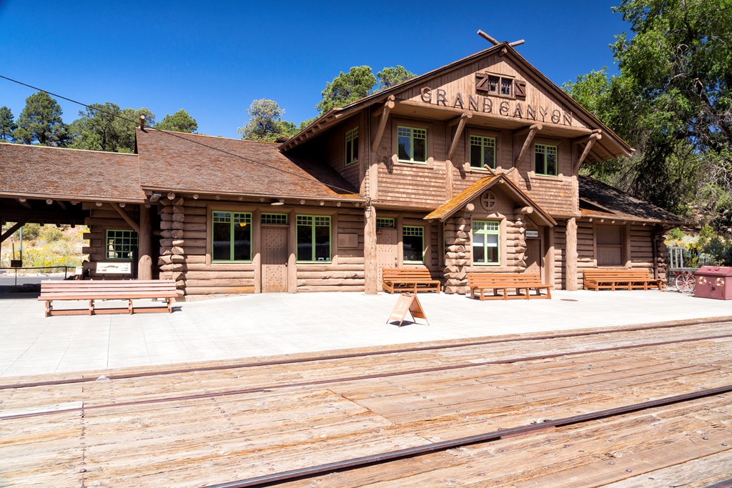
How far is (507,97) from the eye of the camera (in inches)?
774

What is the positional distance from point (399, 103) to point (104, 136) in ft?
137

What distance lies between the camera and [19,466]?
12.2ft

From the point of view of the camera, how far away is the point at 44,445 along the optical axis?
13.6ft

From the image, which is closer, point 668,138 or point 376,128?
point 376,128

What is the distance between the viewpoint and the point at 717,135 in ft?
78.1

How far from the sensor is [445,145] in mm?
19375

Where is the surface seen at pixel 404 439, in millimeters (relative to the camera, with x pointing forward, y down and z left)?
(4332, 1679, -329)

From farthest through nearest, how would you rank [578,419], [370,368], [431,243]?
[431,243], [370,368], [578,419]

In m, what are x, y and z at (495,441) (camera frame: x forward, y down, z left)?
(4.29, 1.68, -1.11)

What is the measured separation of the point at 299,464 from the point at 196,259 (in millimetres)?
13414

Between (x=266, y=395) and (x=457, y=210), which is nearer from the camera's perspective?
(x=266, y=395)

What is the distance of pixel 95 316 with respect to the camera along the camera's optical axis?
1198 centimetres

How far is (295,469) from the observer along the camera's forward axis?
368 centimetres

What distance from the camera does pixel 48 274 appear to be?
33562mm

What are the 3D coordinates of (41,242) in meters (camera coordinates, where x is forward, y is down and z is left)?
(46.62, -0.13, 30.09)

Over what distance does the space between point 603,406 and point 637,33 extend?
2640 cm

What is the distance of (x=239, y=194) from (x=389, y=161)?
5.66 m

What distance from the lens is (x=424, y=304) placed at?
604 inches

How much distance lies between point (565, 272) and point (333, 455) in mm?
20198

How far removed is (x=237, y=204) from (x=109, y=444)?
1304cm

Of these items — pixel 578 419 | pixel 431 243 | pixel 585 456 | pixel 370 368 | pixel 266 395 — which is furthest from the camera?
pixel 431 243
